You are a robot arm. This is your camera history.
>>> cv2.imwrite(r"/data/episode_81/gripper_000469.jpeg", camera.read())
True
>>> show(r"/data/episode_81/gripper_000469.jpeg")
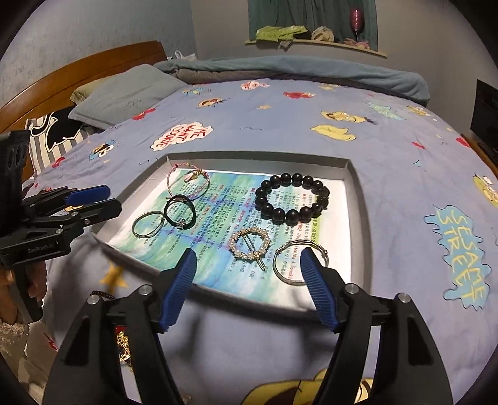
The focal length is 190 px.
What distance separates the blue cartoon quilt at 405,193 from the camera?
200 millimetres

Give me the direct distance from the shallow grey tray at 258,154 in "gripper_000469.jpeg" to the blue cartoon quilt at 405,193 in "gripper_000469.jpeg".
219 millimetres

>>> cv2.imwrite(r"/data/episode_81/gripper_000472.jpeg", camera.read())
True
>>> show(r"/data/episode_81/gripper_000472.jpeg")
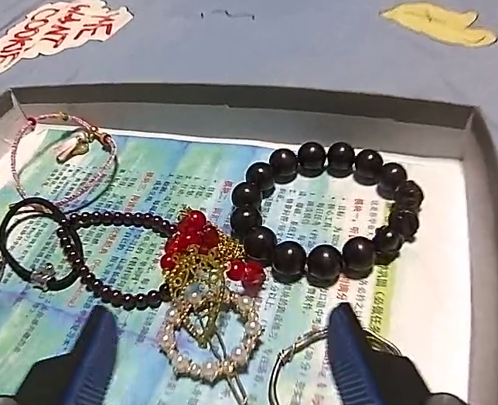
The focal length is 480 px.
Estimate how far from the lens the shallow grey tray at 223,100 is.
254 millimetres

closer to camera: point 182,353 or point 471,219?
point 182,353

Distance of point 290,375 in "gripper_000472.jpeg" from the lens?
164 millimetres

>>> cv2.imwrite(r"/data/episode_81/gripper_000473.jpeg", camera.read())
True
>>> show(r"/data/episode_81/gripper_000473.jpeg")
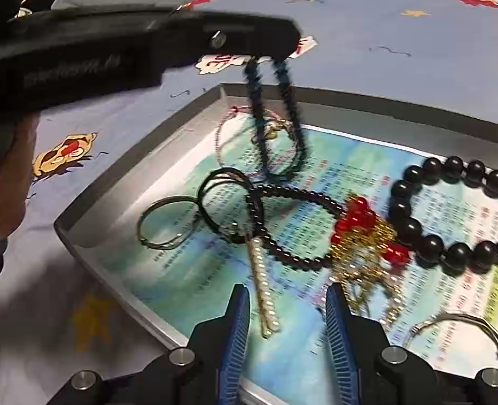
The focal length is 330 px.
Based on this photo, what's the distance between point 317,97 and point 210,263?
143 millimetres

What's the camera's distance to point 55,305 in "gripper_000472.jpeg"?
196 millimetres

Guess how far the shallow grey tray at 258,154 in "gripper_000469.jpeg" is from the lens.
257 millimetres

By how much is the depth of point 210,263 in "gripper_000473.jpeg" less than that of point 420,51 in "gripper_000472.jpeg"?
136 millimetres

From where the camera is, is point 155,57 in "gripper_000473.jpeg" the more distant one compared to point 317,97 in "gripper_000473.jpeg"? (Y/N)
N

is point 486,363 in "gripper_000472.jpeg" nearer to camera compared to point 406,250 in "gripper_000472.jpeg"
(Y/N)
Y

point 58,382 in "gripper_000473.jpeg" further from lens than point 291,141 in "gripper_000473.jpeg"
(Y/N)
N

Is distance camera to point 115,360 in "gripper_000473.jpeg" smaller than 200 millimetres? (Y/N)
Y

